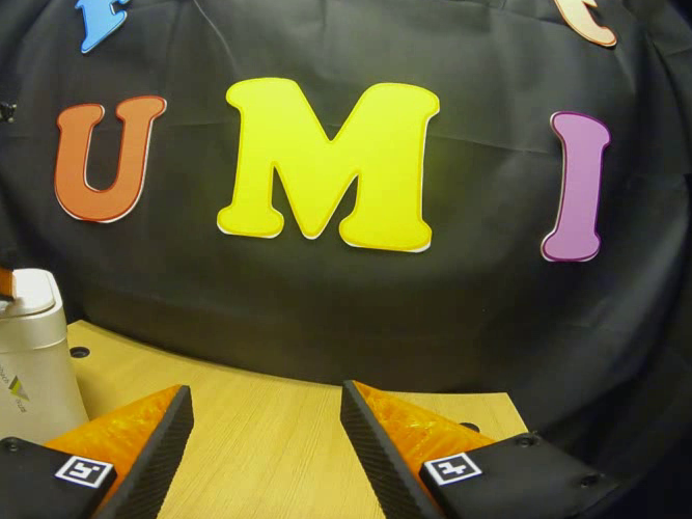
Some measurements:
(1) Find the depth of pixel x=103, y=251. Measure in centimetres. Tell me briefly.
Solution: The camera is 61.8 cm from pixel x=103, y=251.
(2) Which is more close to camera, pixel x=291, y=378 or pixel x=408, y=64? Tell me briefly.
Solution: Looks like pixel x=408, y=64.
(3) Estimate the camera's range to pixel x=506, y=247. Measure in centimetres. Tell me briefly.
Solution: Close to 56.1 cm.
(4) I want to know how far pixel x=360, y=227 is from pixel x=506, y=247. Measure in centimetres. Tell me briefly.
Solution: 27.7 cm or so.
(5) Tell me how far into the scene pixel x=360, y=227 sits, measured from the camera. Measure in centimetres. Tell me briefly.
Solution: Roughly 56.8 cm from the viewpoint.
